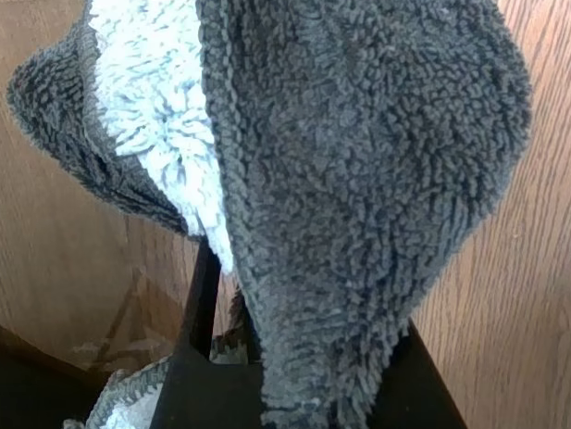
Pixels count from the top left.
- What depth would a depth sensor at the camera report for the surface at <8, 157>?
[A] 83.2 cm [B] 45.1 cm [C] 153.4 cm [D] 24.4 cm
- B
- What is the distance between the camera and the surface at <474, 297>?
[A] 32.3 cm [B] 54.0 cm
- B
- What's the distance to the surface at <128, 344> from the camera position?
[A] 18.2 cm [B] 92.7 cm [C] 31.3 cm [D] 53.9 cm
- D
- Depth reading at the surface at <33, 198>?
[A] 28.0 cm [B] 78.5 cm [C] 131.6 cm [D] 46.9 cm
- D
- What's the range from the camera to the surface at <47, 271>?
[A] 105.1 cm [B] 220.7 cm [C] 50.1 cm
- C
